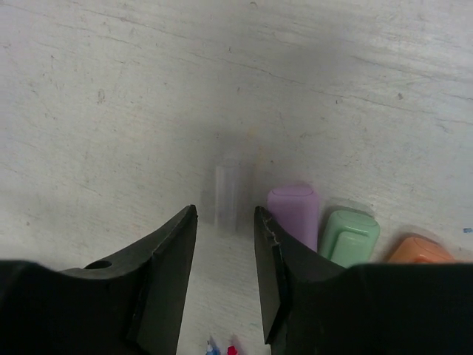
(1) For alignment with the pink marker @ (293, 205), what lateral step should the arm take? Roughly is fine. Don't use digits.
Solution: Right three centimetres.
